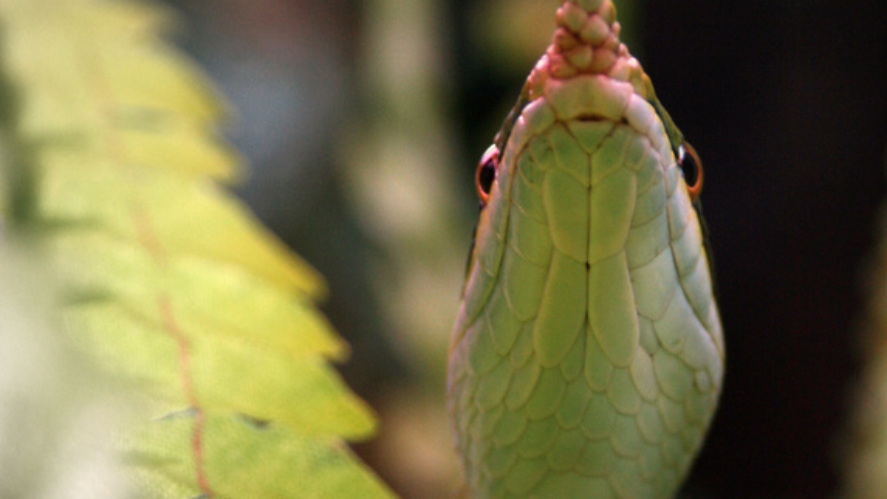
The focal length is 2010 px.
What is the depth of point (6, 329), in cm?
9.5
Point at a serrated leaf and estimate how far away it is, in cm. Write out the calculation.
Pixel: (219, 372)
Edges: (71, 323), (373, 426)
Size in the image = √((373 - 71)² + (426 - 323)²) = 319 px
Actual size ≈ 1.8 cm
Depth = focal length × actual size / size in the image = 2010 × 1.8 / 319 = 11.3 cm
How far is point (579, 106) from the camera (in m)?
0.118
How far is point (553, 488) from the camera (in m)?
0.132
